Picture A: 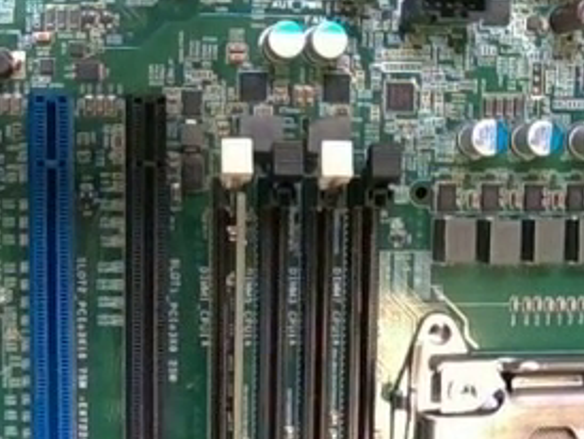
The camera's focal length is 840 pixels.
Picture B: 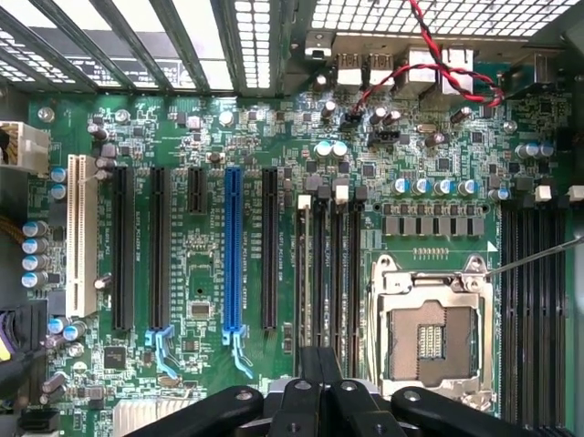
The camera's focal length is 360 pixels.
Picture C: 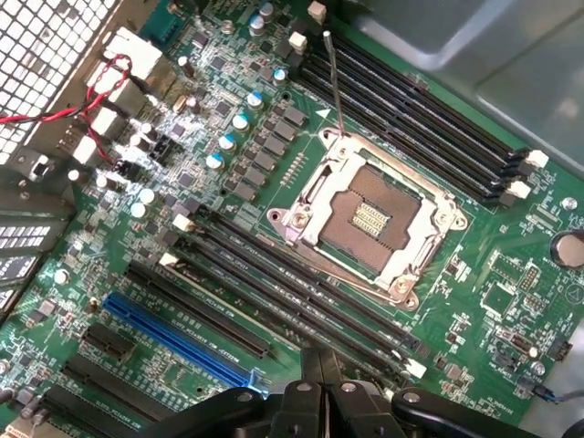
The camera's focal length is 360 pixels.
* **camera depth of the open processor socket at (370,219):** 21 centimetres
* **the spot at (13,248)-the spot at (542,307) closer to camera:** the spot at (13,248)
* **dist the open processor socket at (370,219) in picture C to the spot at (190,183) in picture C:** 11 centimetres
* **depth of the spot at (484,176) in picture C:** 21 centimetres
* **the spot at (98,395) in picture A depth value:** 19 centimetres
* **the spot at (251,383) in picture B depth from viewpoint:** 21 centimetres
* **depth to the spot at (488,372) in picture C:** 22 centimetres
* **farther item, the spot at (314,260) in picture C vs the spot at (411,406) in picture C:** the spot at (314,260) in picture C
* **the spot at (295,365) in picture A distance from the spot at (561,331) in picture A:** 6 centimetres
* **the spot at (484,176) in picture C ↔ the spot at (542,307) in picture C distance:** 9 centimetres
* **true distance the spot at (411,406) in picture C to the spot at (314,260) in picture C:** 12 centimetres
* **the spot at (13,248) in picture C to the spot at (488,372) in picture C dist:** 27 centimetres
